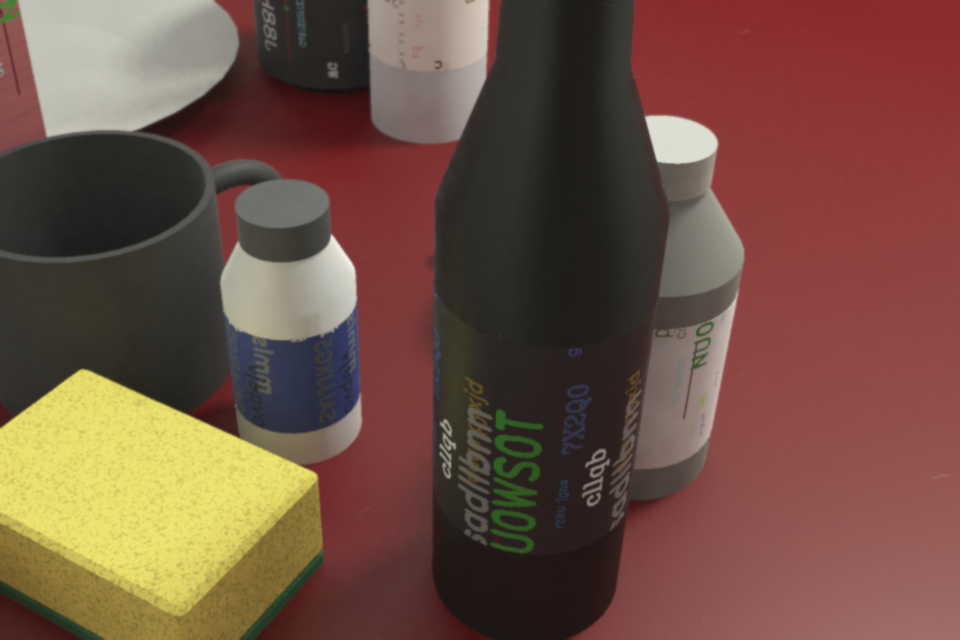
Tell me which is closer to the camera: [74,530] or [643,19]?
[74,530]

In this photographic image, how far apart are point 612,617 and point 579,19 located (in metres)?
0.196

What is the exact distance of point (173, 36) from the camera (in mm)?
686

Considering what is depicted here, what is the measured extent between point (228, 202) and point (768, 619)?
318 millimetres

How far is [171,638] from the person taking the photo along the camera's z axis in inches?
13.02

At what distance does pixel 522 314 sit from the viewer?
29.2 centimetres

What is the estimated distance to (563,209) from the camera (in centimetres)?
27.8

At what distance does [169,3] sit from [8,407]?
13.78 inches

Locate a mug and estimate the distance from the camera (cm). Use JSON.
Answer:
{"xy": [122, 295], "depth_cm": 40.1}

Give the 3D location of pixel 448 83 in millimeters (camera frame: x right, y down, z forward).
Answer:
(-16, -118, 598)

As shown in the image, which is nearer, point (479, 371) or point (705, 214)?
point (479, 371)

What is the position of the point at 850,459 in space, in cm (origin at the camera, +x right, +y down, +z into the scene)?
(13.4, 5.1, 43.5)

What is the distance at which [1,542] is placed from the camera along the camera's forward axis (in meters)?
0.355

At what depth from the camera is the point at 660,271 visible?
0.306m

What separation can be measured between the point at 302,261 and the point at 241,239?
0.068 ft

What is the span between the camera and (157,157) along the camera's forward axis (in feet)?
1.504

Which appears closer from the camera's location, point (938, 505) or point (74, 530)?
point (74, 530)

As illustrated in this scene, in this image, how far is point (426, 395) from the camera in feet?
1.500
